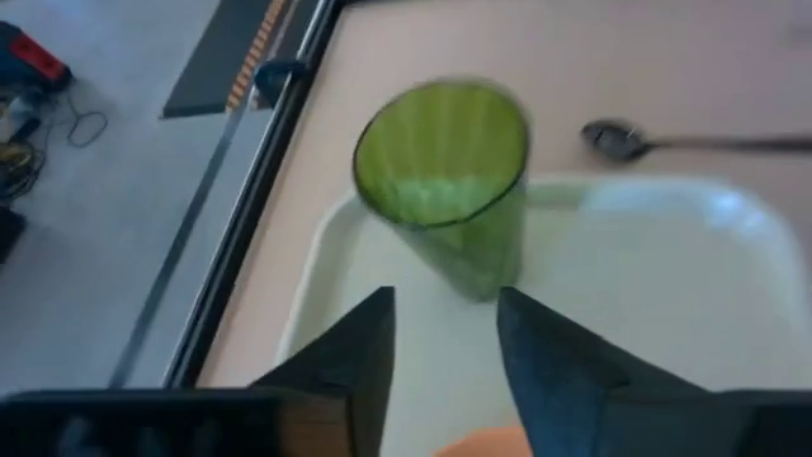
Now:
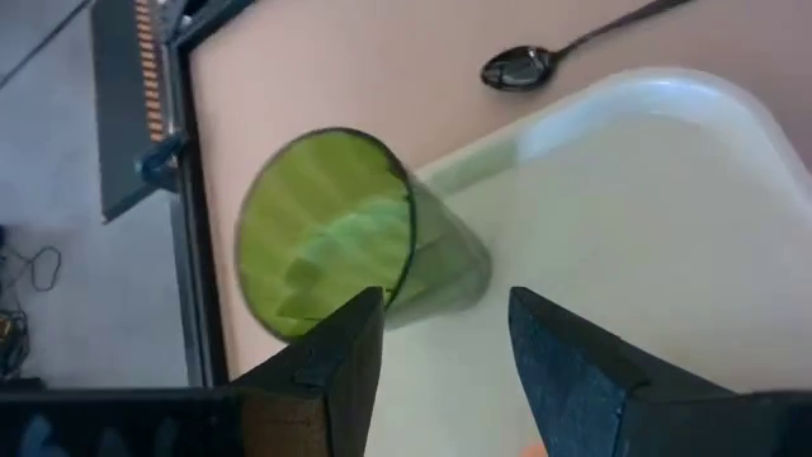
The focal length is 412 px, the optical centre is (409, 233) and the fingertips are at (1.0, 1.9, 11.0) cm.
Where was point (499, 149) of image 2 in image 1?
[572, 190]
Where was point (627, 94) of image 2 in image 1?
[698, 194]
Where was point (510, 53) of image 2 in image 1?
[614, 126]
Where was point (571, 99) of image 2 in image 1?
[651, 177]
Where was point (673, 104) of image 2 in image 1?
[732, 220]
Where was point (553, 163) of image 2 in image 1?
[611, 222]
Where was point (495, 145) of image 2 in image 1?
[570, 186]
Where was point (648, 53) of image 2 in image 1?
[731, 175]
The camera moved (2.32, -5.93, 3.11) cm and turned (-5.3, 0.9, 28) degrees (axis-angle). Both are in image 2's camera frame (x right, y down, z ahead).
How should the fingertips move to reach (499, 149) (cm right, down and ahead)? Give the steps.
Same point in image 1: (572, 190)
Lens distortion: small
Without the rotation = (572, 190) rotated by (5.3, -0.9, -28) degrees = (519, 81)
Disparity in y = 81 - 149 = -68 px
Pixels from centre = 81 - 233 = -152 px
Depth = (focal length * move down - pixels from centre * move ahead) / disparity = (412 * (-5.93) - (-152) * 3.11) / (-68) = (-2443.16 - (-472.72)) / (-68) = -1970.44 / (-68) = 29.0 cm
Right of the camera = (x - centre x) * depth / focal length = (499 - 409) * 29.0 / 412 = 6.3 cm
Down from the camera = (y - centre y) * depth / focal length = (149 - 233) * 29.0 / 412 = -5.9 cm
From the fingertips = (right, down, depth) - fingertips = (6.3, -5.9, 29.0) - (1.0, 1.9, 11.0) = (5.3, -7.8, 18.0) cm
Between the fingers? no
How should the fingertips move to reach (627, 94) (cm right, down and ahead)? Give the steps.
Same point in image 1: (698, 194)
Lens distortion: small
Without the rotation = (698, 194) rotated by (5.3, -0.9, -28) degrees = (635, 24)
Disparity in y = 24 - 94 = -70 px
Pixels from centre = 24 - 233 = -209 px
Depth = (focal length * move down - pixels from centre * move ahead) / disparity = (412 * (-5.93) - (-209) * 3.11) / (-70) = (-2443.16 - (-649.99)) / (-70) = -1793.17 / (-70) = 25.6 cm
Right of the camera: about 13.7 cm
Down from the camera: about -8.7 cm
From the fingertips = (right, down, depth) - fingertips = (13.7, -8.7, 25.6) - (1.0, 1.9, 11.0) = (12.7, -10.6, 14.6) cm
Between the fingers? no
